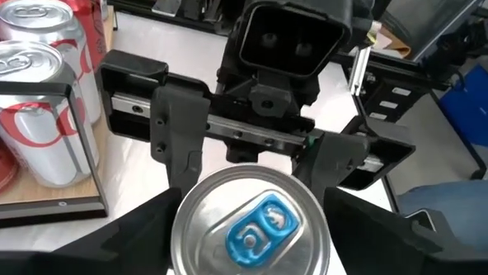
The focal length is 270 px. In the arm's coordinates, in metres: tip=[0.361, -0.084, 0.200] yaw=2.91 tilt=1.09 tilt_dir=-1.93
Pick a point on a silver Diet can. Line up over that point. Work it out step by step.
Silver Diet can: pixel (35, 20)
Where the gripper would land: (251, 198)
Error right in the image ≈ -0.162 m
Error up in the image ≈ 0.162 m
Image right, in the arm's axes = (cos(yaw), sin(yaw)) = (cos(2.91), sin(2.91)) = (-0.973, 0.230)
Image up, in the arm's axes = (-sin(yaw), cos(yaw)) = (-0.230, -0.973)
Move = error right × image right + error up × image up = -0.162 × (-0.973, 0.230) + 0.162 × (-0.230, -0.973) = (0.120, -0.195) m
New position = tip + move = (0.361, -0.084) + (0.120, -0.195) = (0.481, -0.279) m
Length of the move = √(0.120² + (-0.195)²) = 0.229 m
Already lined up (within 0.02 m)? 0.229 ≥ 0.02, so no
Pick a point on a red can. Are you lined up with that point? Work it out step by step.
Red can: pixel (89, 16)
Where the gripper would land: (251, 198)
Error right in the image ≈ -0.144 m
Error up in the image ≈ 0.229 m
Image right, in the arm's axes = (cos(yaw), sin(yaw)) = (cos(2.91), sin(2.91)) = (-0.973, 0.230)
Image up, in the arm's axes = (-sin(yaw), cos(yaw)) = (-0.230, -0.973)
Move = error right × image right + error up × image up = -0.144 × (-0.973, 0.230) + 0.229 × (-0.230, -0.973) = (0.087, -0.256) m
New position = tip + move = (0.361, -0.084) + (0.087, -0.256) = (0.448, -0.340) m
Length of the move = √(0.087² + (-0.256)²) = 0.270 m
Lined up (within 0.02 m)? 0.270 ≥ 0.02, so no
